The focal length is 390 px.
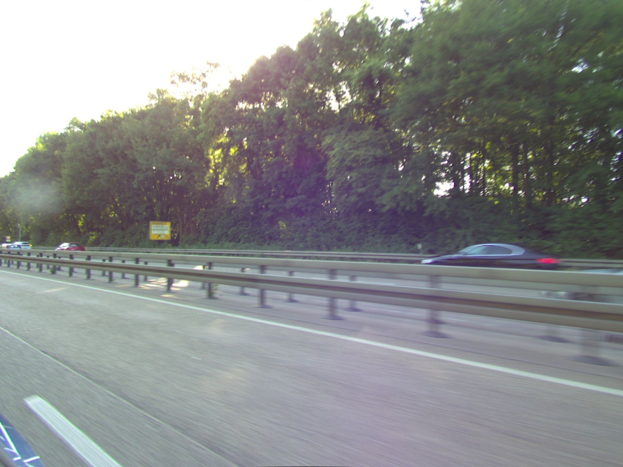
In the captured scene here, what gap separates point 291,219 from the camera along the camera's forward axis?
3170 centimetres

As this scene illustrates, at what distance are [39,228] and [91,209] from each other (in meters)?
23.6

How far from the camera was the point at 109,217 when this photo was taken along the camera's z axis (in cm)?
5614

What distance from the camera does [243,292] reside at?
1289 centimetres

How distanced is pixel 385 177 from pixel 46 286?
18.3m

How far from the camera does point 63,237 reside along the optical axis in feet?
227

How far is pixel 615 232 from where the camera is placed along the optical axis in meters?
17.4

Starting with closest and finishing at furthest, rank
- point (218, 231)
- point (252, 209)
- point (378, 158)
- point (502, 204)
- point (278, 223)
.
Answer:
point (502, 204), point (378, 158), point (278, 223), point (252, 209), point (218, 231)

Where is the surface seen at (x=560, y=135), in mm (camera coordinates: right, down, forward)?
(11557, -4430, 18147)

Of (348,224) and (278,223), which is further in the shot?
(278,223)

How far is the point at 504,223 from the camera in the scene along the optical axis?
69.0 ft

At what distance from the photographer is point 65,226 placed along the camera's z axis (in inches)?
2474

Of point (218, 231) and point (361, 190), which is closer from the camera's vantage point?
point (361, 190)

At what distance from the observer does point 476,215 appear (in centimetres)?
2224

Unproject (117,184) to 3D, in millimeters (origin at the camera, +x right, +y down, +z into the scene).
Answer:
(-23308, -5700, 46329)

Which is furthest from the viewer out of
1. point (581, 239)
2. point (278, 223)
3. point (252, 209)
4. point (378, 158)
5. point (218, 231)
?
point (218, 231)

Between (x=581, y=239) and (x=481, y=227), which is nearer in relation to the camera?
(x=581, y=239)

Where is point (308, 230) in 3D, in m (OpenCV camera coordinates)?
(-0.23, -0.18, 30.06)

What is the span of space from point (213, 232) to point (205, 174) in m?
7.88

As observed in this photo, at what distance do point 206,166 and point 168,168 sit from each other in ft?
16.2

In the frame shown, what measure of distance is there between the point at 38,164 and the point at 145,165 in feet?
100.0

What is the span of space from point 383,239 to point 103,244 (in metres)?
47.1

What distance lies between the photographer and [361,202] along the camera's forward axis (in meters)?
25.3
